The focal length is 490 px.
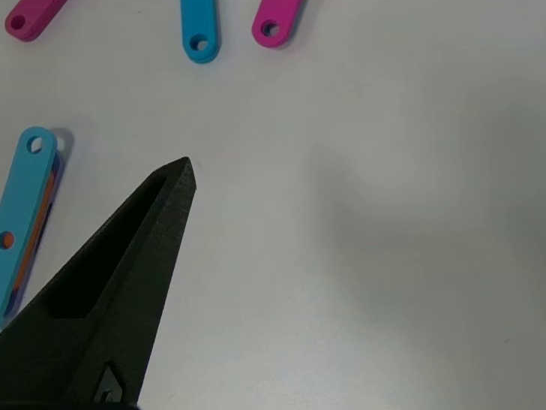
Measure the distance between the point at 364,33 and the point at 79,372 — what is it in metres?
0.219

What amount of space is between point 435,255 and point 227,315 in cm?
10.2

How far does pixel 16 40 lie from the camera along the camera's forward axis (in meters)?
0.299

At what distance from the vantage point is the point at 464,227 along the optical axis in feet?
0.717

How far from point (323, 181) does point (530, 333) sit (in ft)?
0.385

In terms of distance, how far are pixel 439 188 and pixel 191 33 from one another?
0.152 meters

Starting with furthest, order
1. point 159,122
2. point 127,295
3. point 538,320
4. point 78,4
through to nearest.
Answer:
point 78,4, point 159,122, point 538,320, point 127,295

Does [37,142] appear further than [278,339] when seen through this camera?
Yes

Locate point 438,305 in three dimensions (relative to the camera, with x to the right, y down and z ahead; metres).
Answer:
(0.075, 0.046, 0.215)

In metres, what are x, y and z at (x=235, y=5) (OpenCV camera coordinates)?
(-0.020, -0.109, 0.269)

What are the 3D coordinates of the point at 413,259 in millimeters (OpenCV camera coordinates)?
(66, 25, 222)

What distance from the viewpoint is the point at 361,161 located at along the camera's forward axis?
0.776ft

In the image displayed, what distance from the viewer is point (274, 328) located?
0.232 metres

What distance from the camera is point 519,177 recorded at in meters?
0.216

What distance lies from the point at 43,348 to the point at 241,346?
16.2 centimetres

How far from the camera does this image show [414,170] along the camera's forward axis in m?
0.229

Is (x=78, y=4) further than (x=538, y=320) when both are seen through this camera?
Yes

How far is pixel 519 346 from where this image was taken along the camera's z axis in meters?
0.204

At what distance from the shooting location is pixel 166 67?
0.272m

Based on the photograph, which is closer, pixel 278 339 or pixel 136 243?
pixel 136 243

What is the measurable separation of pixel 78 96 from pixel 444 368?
23.6cm

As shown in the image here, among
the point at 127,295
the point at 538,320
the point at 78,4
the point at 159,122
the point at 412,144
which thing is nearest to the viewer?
the point at 127,295

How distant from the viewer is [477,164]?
222 millimetres
